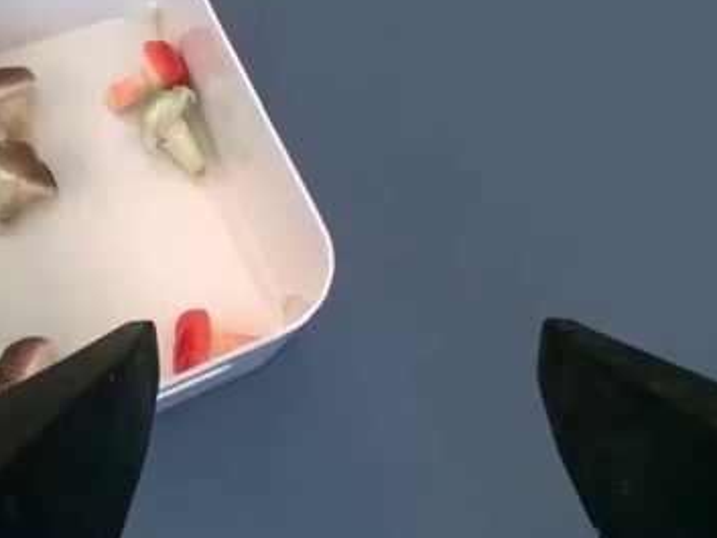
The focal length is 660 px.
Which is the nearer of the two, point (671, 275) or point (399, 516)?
point (399, 516)

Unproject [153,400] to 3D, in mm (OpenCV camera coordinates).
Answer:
(-31, 20, 98)

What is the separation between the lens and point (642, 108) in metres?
0.33

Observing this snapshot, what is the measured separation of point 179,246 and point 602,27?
240 mm

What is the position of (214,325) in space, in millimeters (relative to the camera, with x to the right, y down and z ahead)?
(-58, 22, 257)

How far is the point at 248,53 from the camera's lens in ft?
1.01

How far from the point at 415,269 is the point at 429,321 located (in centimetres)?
2.3

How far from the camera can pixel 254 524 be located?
243mm

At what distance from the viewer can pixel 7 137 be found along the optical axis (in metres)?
0.27

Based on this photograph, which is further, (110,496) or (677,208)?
(677,208)

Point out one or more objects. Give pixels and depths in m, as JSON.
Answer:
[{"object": "tray", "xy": [88, 254], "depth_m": 0.259}]

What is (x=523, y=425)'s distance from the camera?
0.889ft

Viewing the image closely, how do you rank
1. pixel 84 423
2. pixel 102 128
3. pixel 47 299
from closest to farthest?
pixel 84 423 < pixel 47 299 < pixel 102 128

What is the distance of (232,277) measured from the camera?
0.871 feet

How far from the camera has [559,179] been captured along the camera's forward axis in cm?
31.0

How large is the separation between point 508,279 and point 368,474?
0.10m

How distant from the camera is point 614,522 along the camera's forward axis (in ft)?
0.32

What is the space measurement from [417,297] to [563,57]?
0.15m
